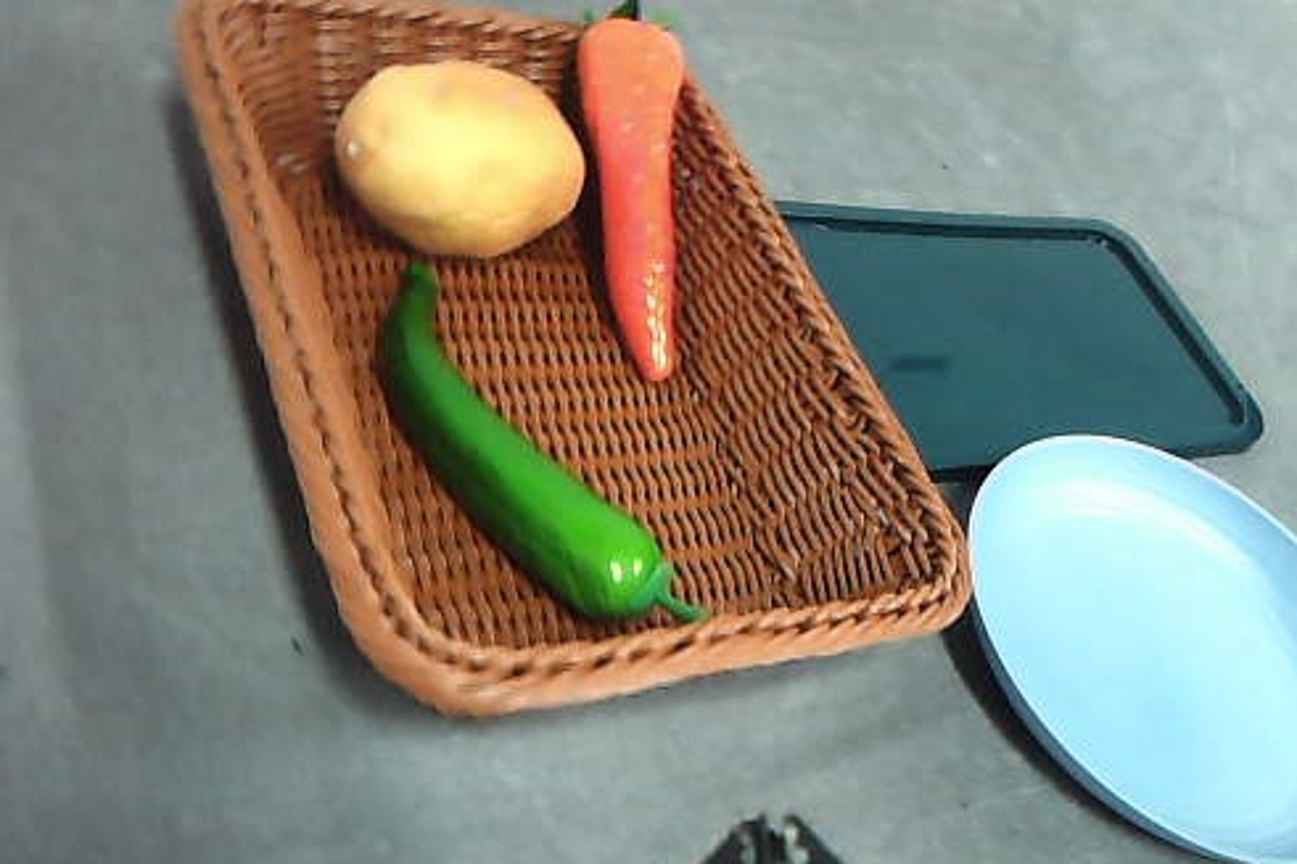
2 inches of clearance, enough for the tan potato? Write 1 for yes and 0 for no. 0
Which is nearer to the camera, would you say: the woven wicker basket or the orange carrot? The woven wicker basket sits closer.
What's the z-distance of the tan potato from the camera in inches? 15.7 inches from the camera.
